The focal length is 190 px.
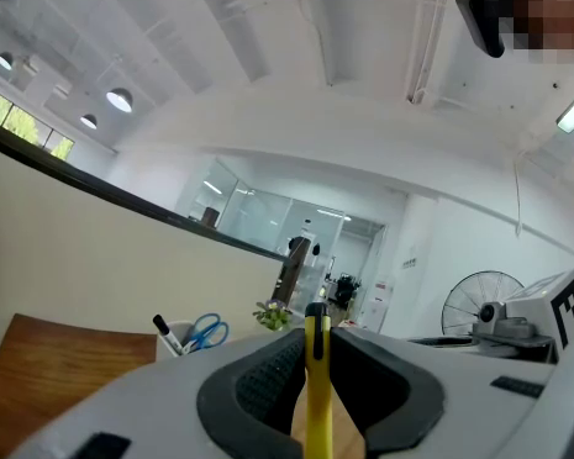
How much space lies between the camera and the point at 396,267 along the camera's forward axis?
2.60 meters

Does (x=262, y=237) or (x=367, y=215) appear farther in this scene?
(x=262, y=237)

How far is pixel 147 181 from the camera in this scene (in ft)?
10.55

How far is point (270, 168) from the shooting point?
432.6cm

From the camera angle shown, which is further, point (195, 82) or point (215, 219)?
point (195, 82)

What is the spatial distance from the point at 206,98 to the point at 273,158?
2350 millimetres

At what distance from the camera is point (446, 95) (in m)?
1.47

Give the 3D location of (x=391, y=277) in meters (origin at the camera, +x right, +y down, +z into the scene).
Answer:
(1.570, 0.721, 2.470)

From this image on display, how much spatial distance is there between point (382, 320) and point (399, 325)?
31.23 inches

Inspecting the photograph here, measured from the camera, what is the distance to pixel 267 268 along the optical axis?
1.09 m

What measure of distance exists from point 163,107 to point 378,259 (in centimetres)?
602.1

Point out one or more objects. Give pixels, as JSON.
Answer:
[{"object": "utility knife", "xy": [316, 417]}]

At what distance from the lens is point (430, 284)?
1.35 metres

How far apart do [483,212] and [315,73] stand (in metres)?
2.89

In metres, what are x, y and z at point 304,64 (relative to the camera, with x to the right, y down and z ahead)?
(0.173, -2.455, 2.257)

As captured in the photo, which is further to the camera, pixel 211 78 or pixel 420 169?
pixel 211 78

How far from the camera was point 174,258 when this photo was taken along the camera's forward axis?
51.8 cm

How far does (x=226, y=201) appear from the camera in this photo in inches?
164.70
